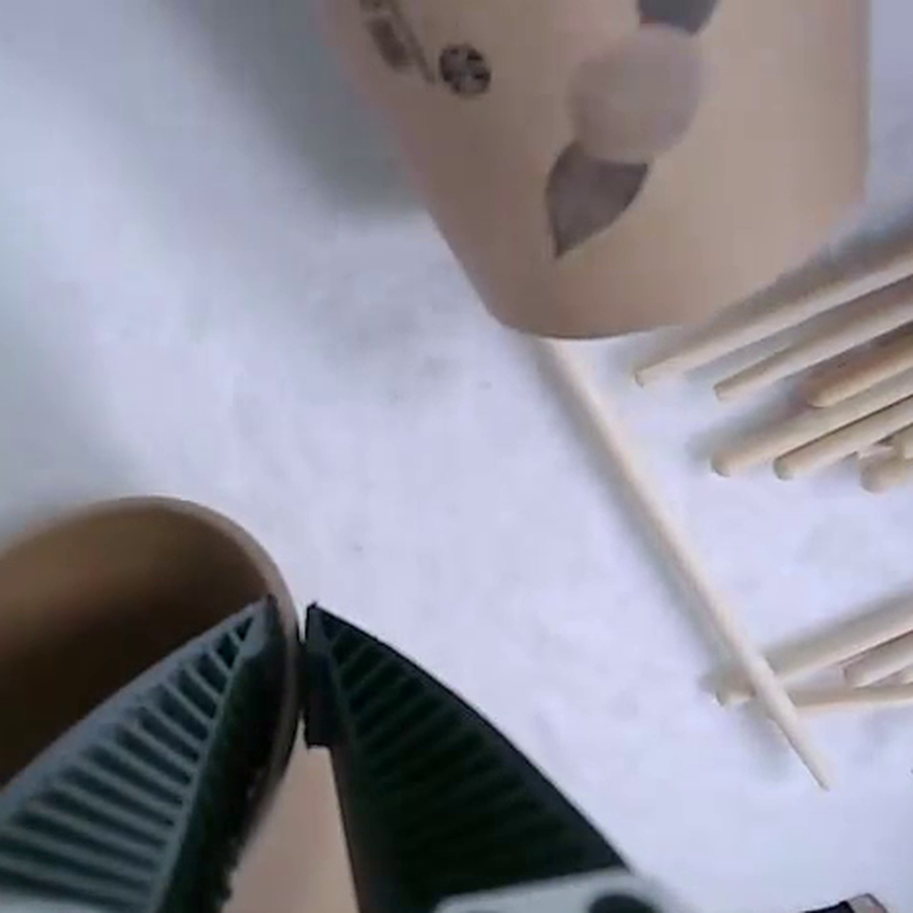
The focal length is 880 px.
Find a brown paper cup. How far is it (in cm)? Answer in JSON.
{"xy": [626, 165], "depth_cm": 9.1}
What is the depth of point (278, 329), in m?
0.16
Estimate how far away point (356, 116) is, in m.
0.14
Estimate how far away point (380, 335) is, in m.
0.16
